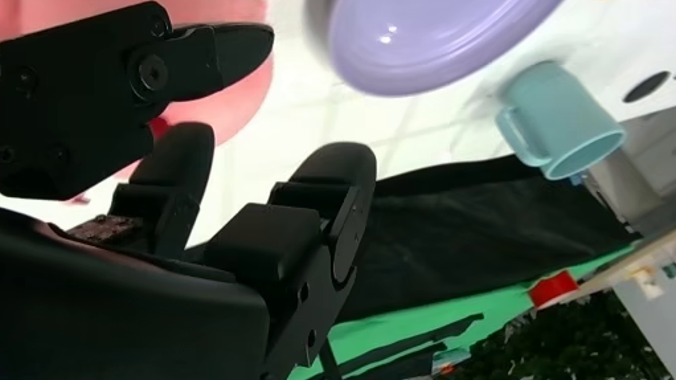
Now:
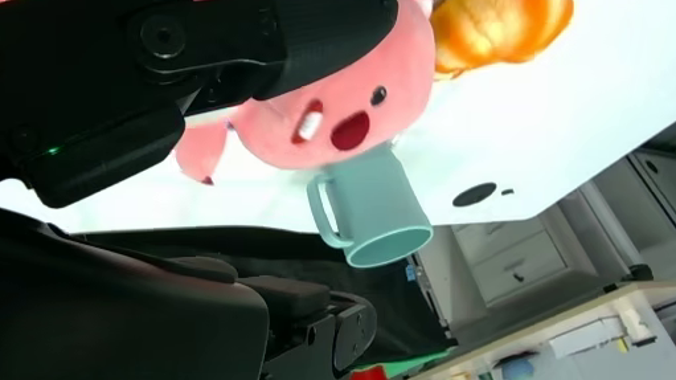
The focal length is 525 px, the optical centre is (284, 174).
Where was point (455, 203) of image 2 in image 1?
[626, 100]
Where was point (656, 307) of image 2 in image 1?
out of view
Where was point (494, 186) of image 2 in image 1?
[666, 73]
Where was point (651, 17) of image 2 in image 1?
out of view
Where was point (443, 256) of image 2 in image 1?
hidden
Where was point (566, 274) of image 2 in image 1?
out of view
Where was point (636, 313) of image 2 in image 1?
out of view
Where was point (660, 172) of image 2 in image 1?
out of view
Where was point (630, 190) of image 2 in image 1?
out of view
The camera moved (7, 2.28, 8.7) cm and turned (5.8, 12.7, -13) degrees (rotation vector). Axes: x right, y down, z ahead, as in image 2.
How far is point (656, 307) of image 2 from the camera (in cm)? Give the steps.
In image 1: out of view, so can't triangulate
Estimated depth: about 199.8 cm
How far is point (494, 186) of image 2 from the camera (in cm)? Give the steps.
In image 1: (666, 73)
Lens distortion: too large to triangulate
Estimated depth: about 66.1 cm
